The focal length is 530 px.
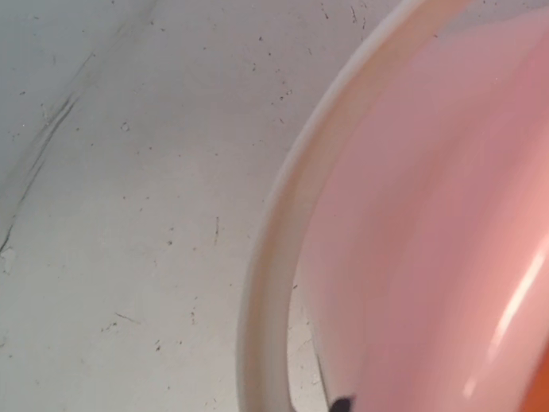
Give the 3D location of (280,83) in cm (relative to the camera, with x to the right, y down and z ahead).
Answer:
(0.5, -6.3, 29.5)

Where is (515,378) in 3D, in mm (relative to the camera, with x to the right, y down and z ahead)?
(28, 19, 59)

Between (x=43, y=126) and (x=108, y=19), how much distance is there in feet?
0.20

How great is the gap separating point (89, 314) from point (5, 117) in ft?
0.33

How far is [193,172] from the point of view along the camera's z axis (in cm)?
29.6

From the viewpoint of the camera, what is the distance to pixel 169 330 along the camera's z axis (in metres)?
0.30

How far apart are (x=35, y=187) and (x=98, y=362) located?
0.280ft

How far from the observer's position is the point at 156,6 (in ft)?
0.97

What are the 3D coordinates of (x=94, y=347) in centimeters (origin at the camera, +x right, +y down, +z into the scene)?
(-8.1, 6.1, 29.8)

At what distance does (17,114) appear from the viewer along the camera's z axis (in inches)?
11.77

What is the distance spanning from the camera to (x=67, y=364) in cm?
29.8

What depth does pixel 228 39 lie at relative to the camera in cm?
29.6

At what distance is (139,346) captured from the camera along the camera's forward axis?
297mm

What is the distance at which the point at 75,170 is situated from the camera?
0.978ft

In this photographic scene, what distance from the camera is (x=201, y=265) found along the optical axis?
29.6 cm
